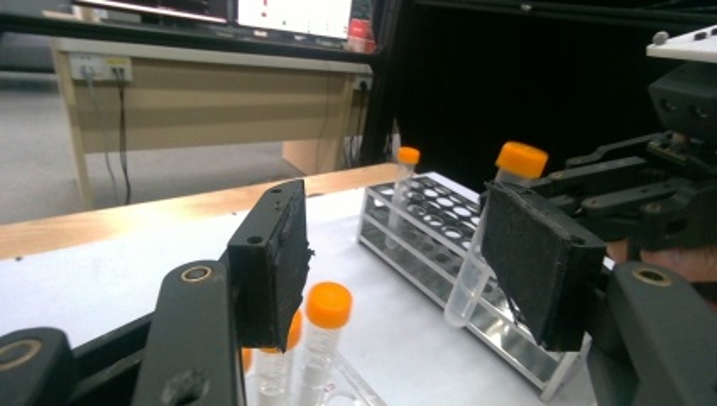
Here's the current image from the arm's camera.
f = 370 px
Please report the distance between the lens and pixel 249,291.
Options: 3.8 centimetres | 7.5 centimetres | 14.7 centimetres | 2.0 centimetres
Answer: 7.5 centimetres
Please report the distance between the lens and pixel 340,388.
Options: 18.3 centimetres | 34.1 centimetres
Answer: 18.3 centimetres
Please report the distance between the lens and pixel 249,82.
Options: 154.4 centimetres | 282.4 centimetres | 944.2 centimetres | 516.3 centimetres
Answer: 154.4 centimetres
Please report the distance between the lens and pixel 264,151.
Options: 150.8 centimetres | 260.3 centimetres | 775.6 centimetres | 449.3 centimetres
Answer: 260.3 centimetres
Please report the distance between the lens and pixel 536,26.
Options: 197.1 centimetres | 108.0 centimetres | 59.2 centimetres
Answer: 108.0 centimetres
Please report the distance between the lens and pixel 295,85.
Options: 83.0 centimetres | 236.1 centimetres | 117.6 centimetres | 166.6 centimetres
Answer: 166.6 centimetres
